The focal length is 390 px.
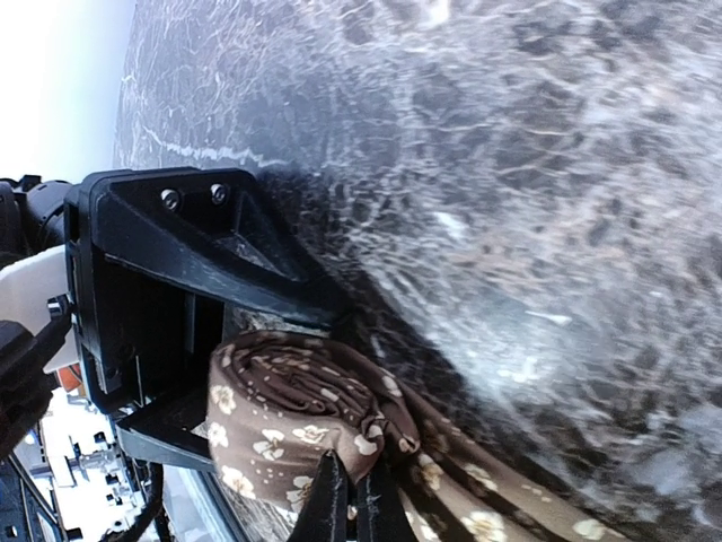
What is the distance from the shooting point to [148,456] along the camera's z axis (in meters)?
0.128

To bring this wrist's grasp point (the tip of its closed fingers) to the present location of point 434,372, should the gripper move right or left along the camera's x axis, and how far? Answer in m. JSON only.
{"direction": "right", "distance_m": 0.020}

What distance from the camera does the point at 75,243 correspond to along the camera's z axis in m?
0.109

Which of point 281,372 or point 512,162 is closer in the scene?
point 512,162

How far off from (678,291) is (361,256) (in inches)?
3.07

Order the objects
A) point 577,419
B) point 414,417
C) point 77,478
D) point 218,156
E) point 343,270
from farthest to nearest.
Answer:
1. point 77,478
2. point 218,156
3. point 343,270
4. point 414,417
5. point 577,419

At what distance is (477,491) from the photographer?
75 millimetres

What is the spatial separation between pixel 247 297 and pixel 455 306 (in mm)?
52

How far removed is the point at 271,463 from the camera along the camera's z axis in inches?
3.36

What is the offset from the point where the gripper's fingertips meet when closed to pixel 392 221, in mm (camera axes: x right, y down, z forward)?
(10, -64, 2)

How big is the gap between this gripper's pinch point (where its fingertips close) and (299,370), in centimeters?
3.0

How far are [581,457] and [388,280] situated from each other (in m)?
0.063

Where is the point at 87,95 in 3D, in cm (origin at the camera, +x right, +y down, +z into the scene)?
(-43.0, -28.8, 48.6)

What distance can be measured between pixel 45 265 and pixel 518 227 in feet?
0.549

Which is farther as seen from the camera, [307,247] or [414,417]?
[307,247]

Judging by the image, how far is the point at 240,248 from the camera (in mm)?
137

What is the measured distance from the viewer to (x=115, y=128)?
50.8cm

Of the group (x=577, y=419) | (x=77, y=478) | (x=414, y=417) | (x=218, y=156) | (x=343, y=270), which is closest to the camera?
(x=577, y=419)

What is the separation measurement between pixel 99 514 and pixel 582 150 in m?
3.671

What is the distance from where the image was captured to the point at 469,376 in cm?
8.3

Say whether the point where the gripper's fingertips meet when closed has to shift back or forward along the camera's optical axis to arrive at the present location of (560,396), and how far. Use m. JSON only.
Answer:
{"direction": "back", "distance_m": 0.028}

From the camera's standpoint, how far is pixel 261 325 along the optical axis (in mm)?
158

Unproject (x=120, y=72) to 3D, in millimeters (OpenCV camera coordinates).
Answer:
(-374, -323, 494)

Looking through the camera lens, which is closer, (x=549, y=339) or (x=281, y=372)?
(x=549, y=339)

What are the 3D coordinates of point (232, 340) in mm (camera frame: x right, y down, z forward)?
(-33, 19, 104)

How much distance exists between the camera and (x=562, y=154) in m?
0.061

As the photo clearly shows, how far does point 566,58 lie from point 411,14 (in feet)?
0.143
